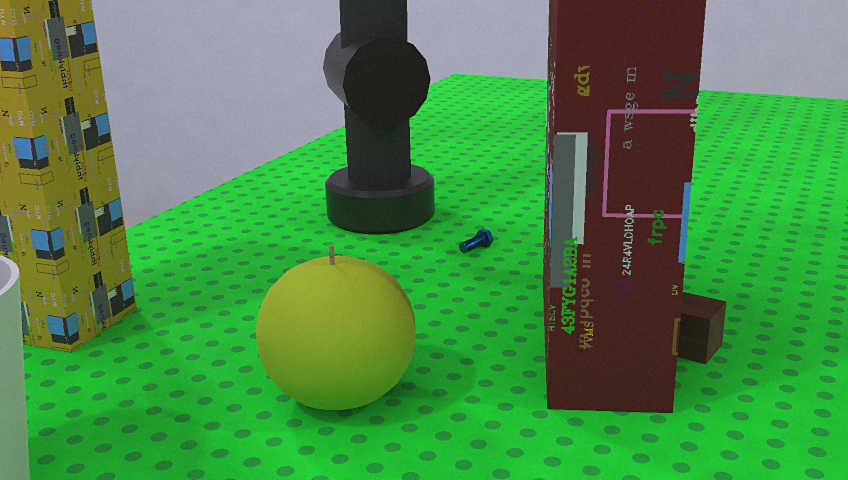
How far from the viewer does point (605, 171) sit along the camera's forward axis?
438 millimetres

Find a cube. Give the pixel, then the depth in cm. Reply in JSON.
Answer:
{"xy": [700, 327], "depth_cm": 52.2}

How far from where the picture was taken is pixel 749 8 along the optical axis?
273.6cm

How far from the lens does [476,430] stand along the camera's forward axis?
1.542 feet

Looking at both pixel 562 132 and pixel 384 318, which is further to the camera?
pixel 384 318

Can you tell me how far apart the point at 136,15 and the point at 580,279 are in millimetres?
2838

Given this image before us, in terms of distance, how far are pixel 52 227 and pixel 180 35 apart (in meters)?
2.629

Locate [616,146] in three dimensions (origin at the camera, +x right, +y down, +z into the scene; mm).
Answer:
(88, -43, 433)

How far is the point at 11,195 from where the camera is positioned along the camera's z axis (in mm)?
531

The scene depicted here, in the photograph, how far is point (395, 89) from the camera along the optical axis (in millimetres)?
697

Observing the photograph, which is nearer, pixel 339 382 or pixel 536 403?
pixel 339 382

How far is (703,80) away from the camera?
282.8 cm

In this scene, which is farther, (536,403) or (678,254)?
(536,403)

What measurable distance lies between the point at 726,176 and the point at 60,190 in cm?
57.0

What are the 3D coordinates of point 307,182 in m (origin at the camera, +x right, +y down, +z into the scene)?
(-0.106, -0.052, 0.859)

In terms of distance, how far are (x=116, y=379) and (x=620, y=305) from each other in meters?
0.279

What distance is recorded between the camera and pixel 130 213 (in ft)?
10.738

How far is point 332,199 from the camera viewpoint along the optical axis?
0.736m
